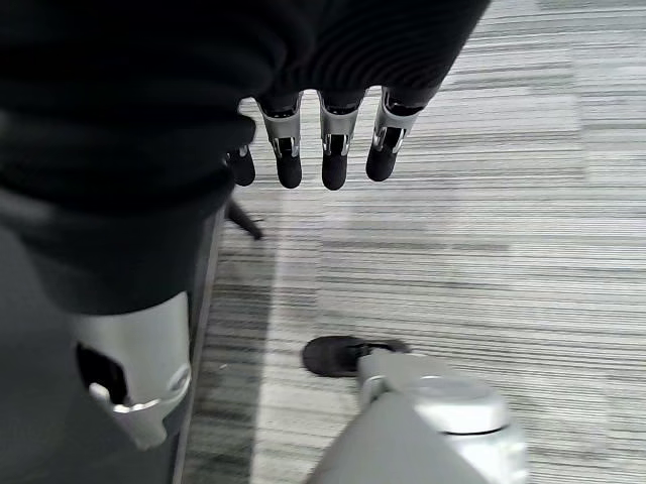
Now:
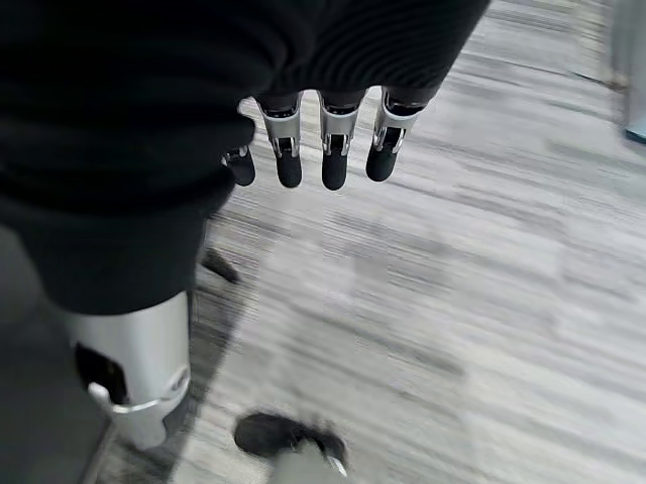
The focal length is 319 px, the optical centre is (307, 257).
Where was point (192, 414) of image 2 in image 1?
[258, 365]
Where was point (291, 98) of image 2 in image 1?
on the gripper
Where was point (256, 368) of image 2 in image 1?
[306, 307]
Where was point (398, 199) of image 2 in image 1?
hidden
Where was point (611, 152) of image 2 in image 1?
out of view
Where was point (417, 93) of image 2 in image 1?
on the gripper
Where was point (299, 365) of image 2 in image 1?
[345, 294]
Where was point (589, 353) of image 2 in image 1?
out of view
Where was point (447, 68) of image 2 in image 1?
on the gripper
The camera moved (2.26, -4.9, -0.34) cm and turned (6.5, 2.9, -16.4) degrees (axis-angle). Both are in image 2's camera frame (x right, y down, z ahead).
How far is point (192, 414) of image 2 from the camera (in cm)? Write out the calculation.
Match in image 1: (258, 365)
Lens distortion: small
With the camera's turn undone = (258, 365) rotated by (-6.5, -2.9, 16.4) degrees = (203, 386)
Shift in y = 386 - 414 = -28 px
Pixels from centre = 386 - 257 = 129 px
Depth = (focal length × move down - pixels from centre × move ahead) / shift = (319 × (-4.9) - 129 × (-0.34)) / (-28) = (-1563.1 - (-43.86)) / (-28) = -1519.24 / (-28) = 54.3 cm
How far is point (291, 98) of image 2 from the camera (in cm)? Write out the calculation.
Match in image 1: it moves with the camera, so can't triangulate
Depth ≈ 12.1 cm
